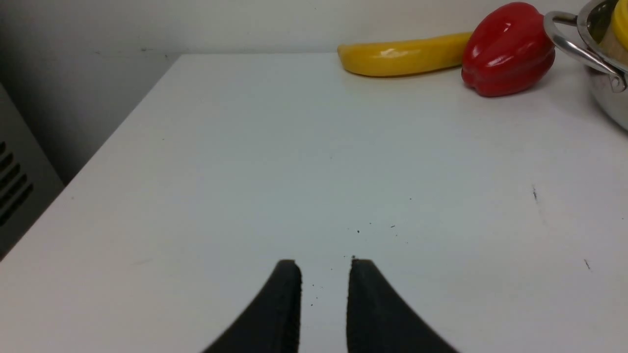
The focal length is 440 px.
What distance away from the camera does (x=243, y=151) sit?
40.3 centimetres

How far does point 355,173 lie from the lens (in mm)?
369

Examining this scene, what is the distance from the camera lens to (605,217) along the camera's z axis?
12.48 inches

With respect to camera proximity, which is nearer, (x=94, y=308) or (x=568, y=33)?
(x=94, y=308)

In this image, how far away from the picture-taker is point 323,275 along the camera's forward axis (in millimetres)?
290

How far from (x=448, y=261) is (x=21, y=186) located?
484mm

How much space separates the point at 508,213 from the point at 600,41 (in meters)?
0.214

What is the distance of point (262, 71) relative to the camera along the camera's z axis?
52.5 centimetres

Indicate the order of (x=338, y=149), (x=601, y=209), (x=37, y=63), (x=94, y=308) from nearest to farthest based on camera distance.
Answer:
(x=94, y=308)
(x=601, y=209)
(x=338, y=149)
(x=37, y=63)

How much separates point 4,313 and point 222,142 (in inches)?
8.35

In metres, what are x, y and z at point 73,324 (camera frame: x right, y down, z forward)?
(-0.147, 0.087, 0.272)

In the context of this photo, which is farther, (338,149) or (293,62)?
(293,62)

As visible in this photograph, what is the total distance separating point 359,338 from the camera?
9.7 cm

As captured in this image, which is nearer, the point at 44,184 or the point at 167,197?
the point at 167,197

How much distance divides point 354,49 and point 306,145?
5.84 inches

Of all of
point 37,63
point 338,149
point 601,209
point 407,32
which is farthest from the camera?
point 37,63

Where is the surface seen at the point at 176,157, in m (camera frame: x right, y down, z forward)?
(-0.125, -0.022, 0.400)

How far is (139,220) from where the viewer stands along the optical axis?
34.0cm

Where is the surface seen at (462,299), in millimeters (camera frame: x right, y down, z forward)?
(90, 72, 271)

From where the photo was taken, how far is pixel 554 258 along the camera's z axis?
11.48 inches

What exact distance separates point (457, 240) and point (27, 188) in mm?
488

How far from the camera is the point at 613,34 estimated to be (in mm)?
385

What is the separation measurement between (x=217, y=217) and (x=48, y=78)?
1.460 feet
